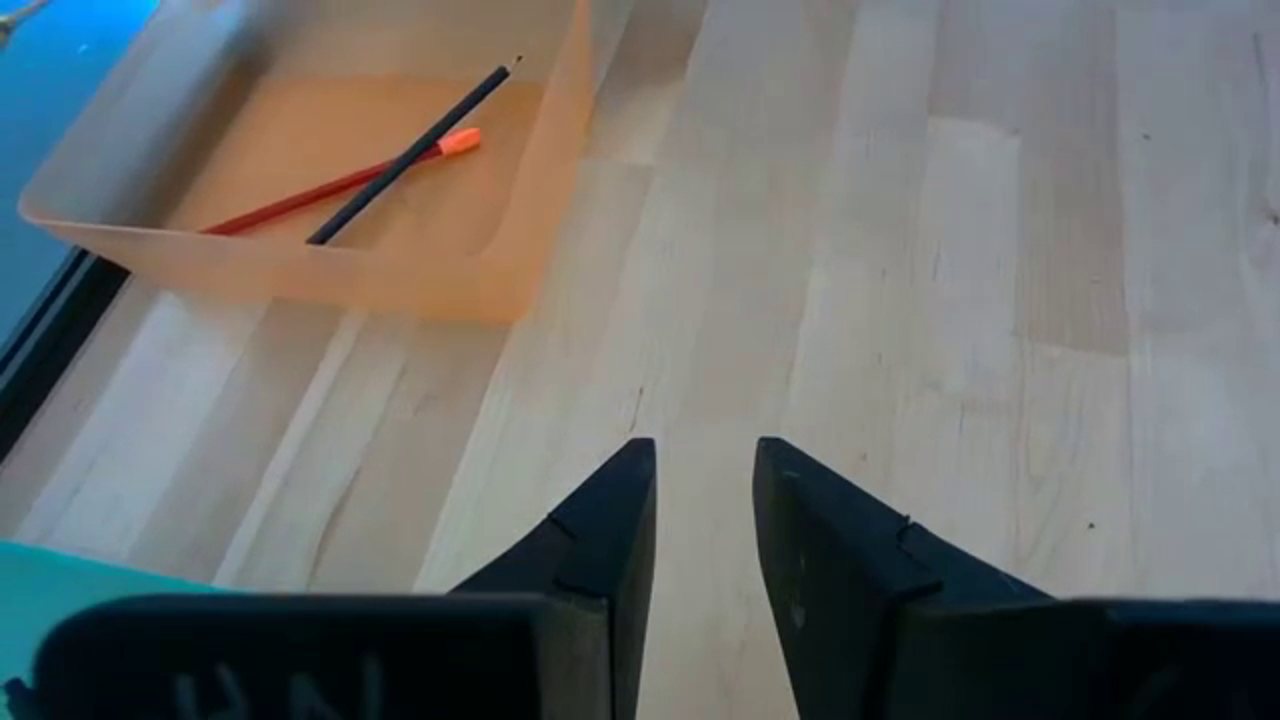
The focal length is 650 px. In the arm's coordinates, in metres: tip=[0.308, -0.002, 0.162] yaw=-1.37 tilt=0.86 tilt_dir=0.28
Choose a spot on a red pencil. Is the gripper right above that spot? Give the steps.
Red pencil: pixel (461, 141)
Spot straight below the gripper: (711, 620)
Gap right in the image ≈ -0.133 m
Gap up in the image ≈ 0.263 m
Image right, in the arm's axes = (cos(yaw), sin(yaw)) = (cos(-1.37), sin(-1.37)) = (0.199, -0.980)
Image up, in the arm's axes = (-sin(yaw), cos(yaw)) = (0.980, 0.199)
Move = gap right * image right + gap up * image up = -0.133 * (0.199, -0.980) + 0.263 * (0.980, 0.199) = (0.231, 0.183) m
New position = tip + move = (0.308, -0.002) + (0.231, 0.183) = (0.539, 0.181) m
Distance to move = sqrt(0.231^2 + 0.183^2) = 0.295 m
Lined up (within 0.02 m)? 0.295 >= 0.02, so no
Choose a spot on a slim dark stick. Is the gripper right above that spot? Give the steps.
Slim dark stick: pixel (501, 73)
Spot straight below the gripper: (711, 620)
Gap right in the image ≈ -0.111 m
Gap up in the image ≈ 0.308 m
Image right, in the arm's axes = (cos(yaw), sin(yaw)) = (cos(-1.37), sin(-1.37)) = (0.199, -0.980)
Image up, in the arm's axes = (-sin(yaw), cos(yaw)) = (0.980, 0.199)
Move = gap right * image right + gap up * image up = -0.111 * (0.199, -0.980) + 0.308 * (0.980, 0.199) = (0.280, 0.170) m
New position = tip + move = (0.308, -0.002) + (0.280, 0.170) = (0.588, 0.168) m
Distance to move = sqrt(0.280^2 + 0.170^2) = 0.328 m
Lined up (within 0.02 m)? 0.328 >= 0.02, so no
